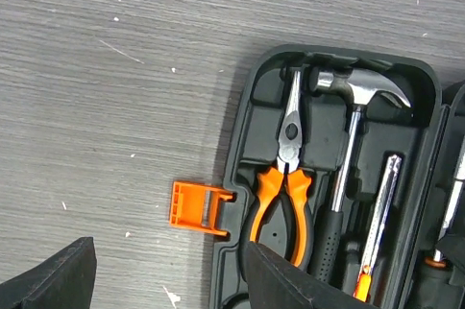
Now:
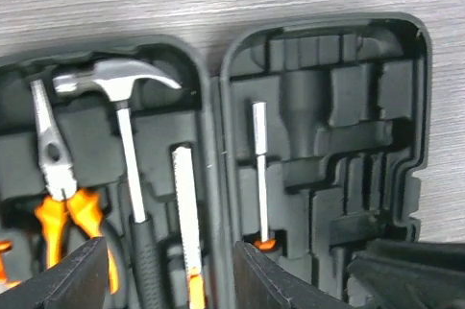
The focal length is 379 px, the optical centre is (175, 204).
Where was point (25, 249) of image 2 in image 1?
[244, 204]
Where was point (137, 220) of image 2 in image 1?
[334, 209]
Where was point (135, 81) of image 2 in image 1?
[376, 92]
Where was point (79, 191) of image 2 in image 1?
[299, 170]
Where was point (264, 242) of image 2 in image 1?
[437, 261]
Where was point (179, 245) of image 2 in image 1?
[359, 242]
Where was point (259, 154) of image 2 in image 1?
[458, 180]
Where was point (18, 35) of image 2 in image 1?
[287, 35]
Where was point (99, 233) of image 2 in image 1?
[302, 210]
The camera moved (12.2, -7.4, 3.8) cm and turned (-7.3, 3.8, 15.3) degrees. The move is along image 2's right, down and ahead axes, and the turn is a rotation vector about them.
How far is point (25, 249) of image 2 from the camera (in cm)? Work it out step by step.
Same point in image 1: (244, 204)
Lens distortion: small
Corrected for the turn = (244, 204) rotated by (7.3, -3.8, -15.3) degrees = (210, 141)
Disparity in x = 210 − 25 = 185 px
Pixels from centre = 210 − 175 = 35 px
Depth = (focal length × move right − pixels from centre × move ahead) / disparity = (379 × 12.2 − 35 × 3.8) / 185 = (4623.8 − 133) / 185 = 4490.8 / 185 = 24.3 cm
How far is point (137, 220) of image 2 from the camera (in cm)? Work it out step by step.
Same point in image 1: (334, 209)
Lens distortion: small
Corrected for the turn = (334, 209) rotated by (7.3, -3.8, -15.3) degrees = (297, 123)
Disparity in x = 297 − 137 = 160 px
Pixels from centre = 297 − 175 = 122 px
Depth = (focal length × move right − pixels from centre × move ahead) / disparity = (379 × 12.2 − 122 × 3.8) / 160 = (4623.8 − 463.6) / 160 = 4160.2 / 160 = 26.0 cm
